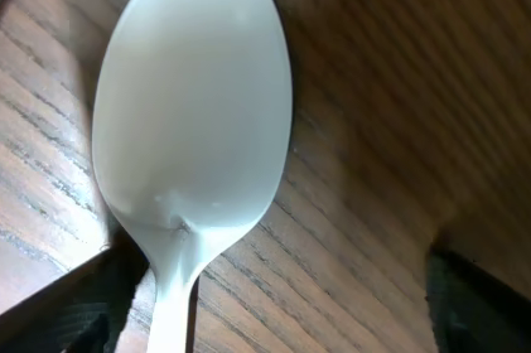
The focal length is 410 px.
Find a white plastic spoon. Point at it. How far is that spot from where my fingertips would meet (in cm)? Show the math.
Where the fingertips would meet: pixel (270, 271), depth ≈ 9.5 cm
White plastic spoon: pixel (193, 88), depth ≈ 7.8 cm
Forward = object depth - fingertip depth = 7.8 - 9.5 = -1.7 cm
Right of the fingertips ≈ -1.4 cm
Down from the fingertips ≈ -4.1 cm
Distance = sqrt(forward^2 + right^2 + down^2) = sqrt((-1.7)^2 + (-1.4)^2 + (-4.1)^2) = 4.7 cm
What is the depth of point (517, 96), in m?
0.080
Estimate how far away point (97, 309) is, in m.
0.082
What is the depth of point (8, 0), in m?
0.073
